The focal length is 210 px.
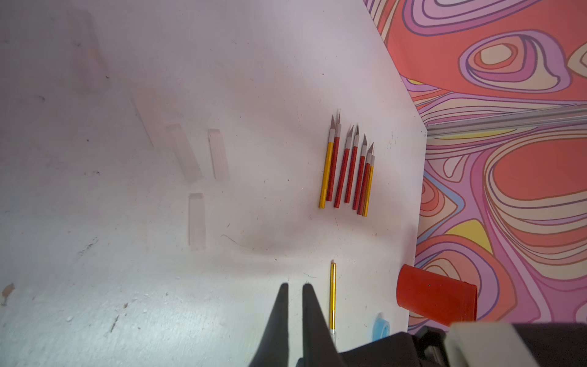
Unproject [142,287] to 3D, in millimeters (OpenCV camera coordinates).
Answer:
(-113, 74, 152)

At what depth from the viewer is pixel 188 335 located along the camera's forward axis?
0.175 meters

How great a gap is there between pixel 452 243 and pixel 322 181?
588mm

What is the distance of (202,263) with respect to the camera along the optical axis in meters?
0.183

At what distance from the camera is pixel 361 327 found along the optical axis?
399mm

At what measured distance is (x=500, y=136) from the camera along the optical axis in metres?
0.637

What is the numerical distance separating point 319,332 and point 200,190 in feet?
0.494

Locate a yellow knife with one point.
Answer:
[333, 295]

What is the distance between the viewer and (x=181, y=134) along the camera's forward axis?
0.169 metres

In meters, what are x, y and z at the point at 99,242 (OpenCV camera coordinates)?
(-0.129, 0.038, 0.135)

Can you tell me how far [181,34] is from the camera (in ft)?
0.550

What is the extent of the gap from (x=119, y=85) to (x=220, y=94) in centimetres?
7.4

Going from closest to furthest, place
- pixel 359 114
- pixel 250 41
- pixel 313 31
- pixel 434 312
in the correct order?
pixel 250 41 < pixel 313 31 < pixel 359 114 < pixel 434 312

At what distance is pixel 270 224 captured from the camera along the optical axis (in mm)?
236

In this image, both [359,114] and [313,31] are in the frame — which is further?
[359,114]

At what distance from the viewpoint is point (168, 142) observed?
0.162 meters

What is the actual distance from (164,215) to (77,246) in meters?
0.049

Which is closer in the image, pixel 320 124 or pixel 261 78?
pixel 261 78
